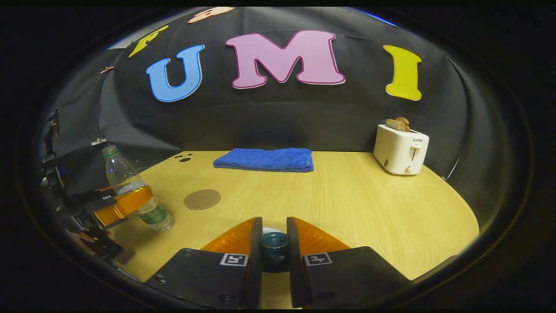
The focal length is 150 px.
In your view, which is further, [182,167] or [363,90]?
[182,167]

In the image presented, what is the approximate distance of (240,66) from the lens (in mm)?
389

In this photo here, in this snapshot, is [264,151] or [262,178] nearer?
[262,178]

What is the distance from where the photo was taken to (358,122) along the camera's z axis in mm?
475

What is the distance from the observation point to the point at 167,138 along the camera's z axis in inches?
24.41

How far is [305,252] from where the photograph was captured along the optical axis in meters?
0.07

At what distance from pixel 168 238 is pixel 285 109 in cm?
53.7

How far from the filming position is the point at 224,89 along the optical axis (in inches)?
18.04

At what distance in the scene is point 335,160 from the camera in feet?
1.66

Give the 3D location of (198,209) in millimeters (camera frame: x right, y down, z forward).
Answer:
(-185, 135, 290)

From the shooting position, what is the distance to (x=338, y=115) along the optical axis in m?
0.48

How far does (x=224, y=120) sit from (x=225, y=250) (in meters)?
0.55

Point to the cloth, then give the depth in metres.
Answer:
(265, 159), 0.516 metres

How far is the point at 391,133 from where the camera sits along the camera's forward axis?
347 millimetres

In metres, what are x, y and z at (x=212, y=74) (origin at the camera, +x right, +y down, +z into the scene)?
(-0.228, -0.347, 0.414)

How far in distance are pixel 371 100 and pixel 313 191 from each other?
417 millimetres

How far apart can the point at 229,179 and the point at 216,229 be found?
20.8 cm
